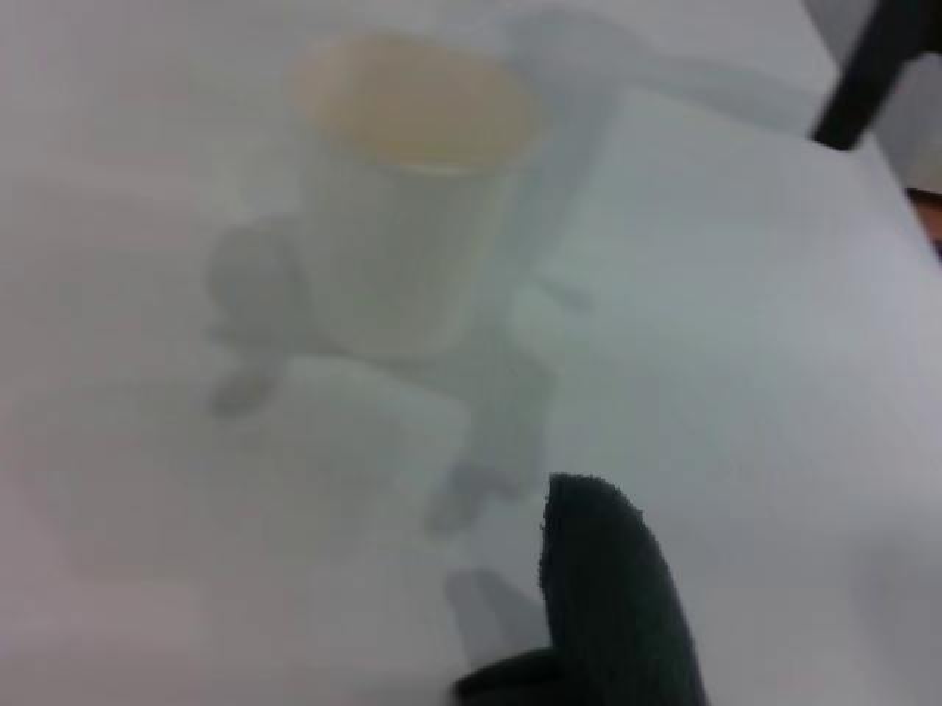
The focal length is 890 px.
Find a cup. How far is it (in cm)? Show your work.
Location: (417, 133)
Edges: (416, 37), (416, 358)
Size in the image = 358 - 37 = 321 px
Actual size ~ 9.6 cm
Distance = focal length * actual size / size in the image = 890 * 9.6 / 321 = 26.6 cm
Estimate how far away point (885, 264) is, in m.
0.393
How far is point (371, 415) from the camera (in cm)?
27.0
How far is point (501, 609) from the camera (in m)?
0.232
